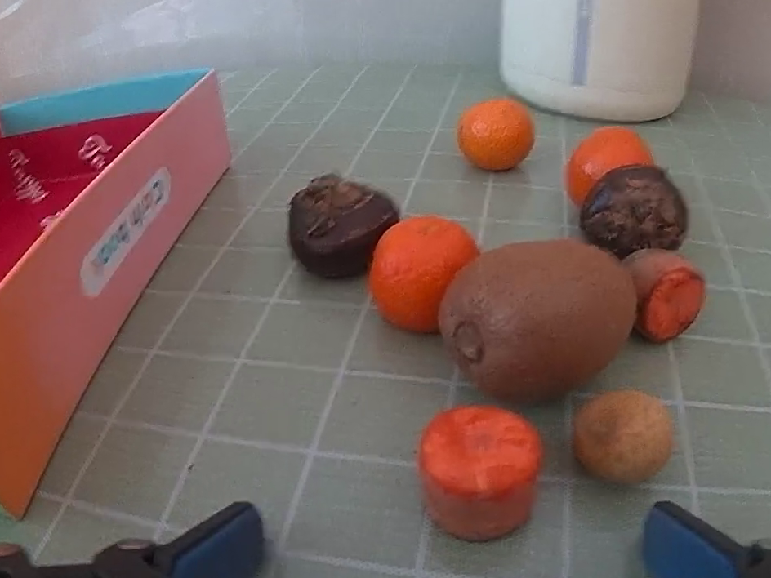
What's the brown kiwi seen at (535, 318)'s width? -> 5.4 centimetres
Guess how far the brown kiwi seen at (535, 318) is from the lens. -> 15.6 centimetres
